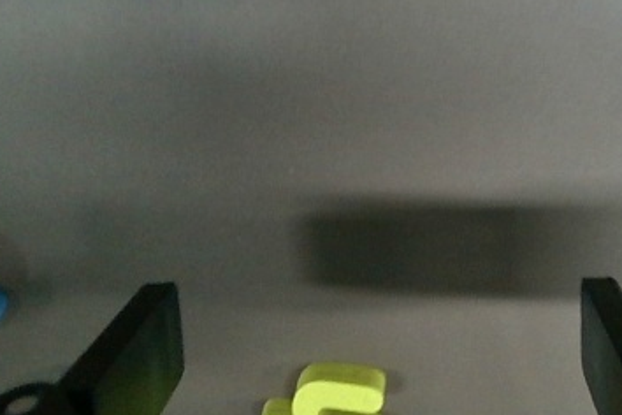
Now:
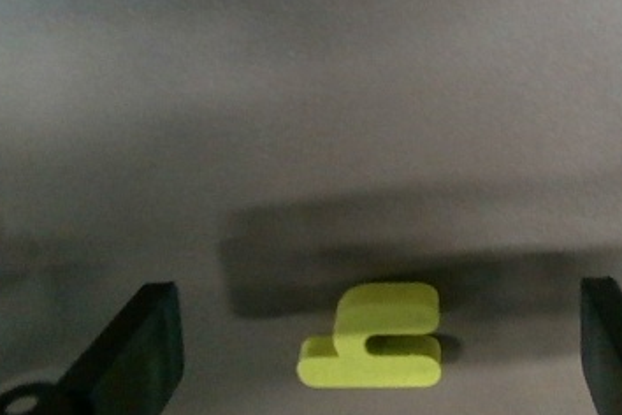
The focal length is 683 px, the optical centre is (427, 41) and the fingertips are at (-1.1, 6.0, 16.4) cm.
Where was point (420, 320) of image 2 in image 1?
[367, 401]
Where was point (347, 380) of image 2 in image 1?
out of view
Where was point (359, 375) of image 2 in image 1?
out of view
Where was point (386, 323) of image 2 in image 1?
[338, 399]
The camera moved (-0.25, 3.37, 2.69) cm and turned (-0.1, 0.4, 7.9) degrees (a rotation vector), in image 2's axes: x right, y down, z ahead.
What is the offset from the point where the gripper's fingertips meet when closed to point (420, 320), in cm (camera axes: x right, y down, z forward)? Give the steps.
Match in image 1: (367, 401)
Lens distortion: small
With the camera's turn undone = (367, 401) rotated by (0.1, -0.4, -7.9) degrees = (412, 405)
Shift in y = 405 − 320 = 85 px
Pixels from centre = 405 − 41 = 364 px
Depth = (focal length × move down − pixels from centre × move ahead) ÷ shift = (683 × 3.37 − 364 × 2.69) ÷ 85 = (2301.71 − 979.16) ÷ 85 = 1322.55 ÷ 85 = 15.6 cm
Right of the camera = (x − centre x) × depth ÷ focal length = (420 − 427) × 15.6 ÷ 683 = -0.2 cm
Down from the camera = (y − centre y) × depth ÷ focal length = (320 − 41) × 15.6 ÷ 683 = 6.4 cm
Offset = (right, down, depth) − fingertips = (-0.2, 6.4, 15.6) − (-1.1, 6.0, 16.4) = (0.9, 0.4, -0.8) cm
Would the fingertips close on that exact spot? yes
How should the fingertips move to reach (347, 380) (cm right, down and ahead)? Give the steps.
Match in image 1: out of view, so can't triangulate
Depth ≈ 15.8 cm
Right of the camera = (x − centre x) × depth ÷ focal length = (347 − 427) × 15.8 ÷ 683 = -1.9 cm
Down from the camera = (y − centre y) × depth ÷ focal length = (380 − 41) × 15.8 ÷ 683 = 7.8 cm
Offset = (right, down, depth) − fingertips = (-1.9, 7.8, 15.8) − (-1.1, 6.0, 16.4) = (-0.8, 1.8, -0.6) cm
Would the fingertips close on that exact spot? no
